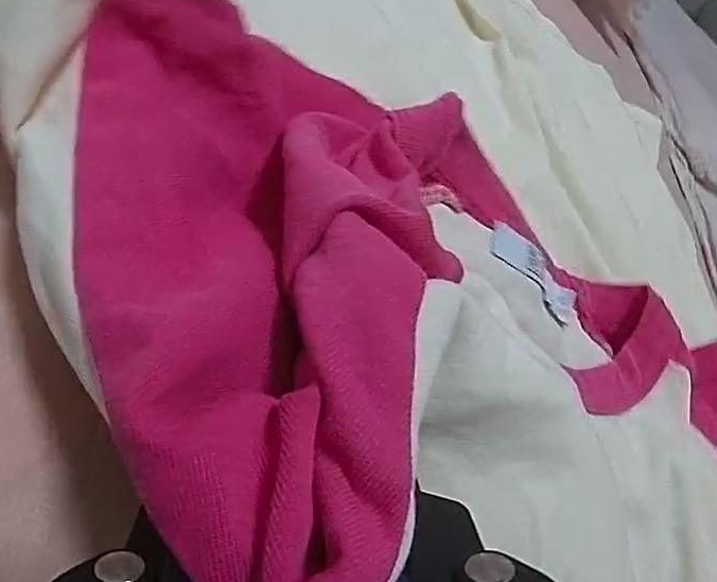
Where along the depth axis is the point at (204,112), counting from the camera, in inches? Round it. 5 in
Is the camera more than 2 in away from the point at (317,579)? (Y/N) Y
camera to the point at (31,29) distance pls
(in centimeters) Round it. 13 cm
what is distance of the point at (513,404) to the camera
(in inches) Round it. 6 in
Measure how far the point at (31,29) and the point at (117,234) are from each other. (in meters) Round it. 0.06 m
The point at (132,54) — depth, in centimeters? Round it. 13 cm
